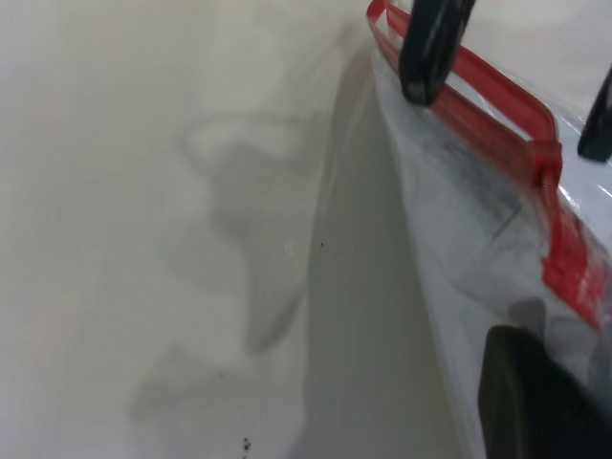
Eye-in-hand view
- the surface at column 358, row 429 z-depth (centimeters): 22.0
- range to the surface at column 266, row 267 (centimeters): 25.5
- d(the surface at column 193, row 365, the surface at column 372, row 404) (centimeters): 7.0
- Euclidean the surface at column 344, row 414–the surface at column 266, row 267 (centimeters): 7.1
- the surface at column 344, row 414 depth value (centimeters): 22.2
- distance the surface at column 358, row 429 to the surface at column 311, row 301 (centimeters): 5.5
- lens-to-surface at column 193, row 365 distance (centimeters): 22.3
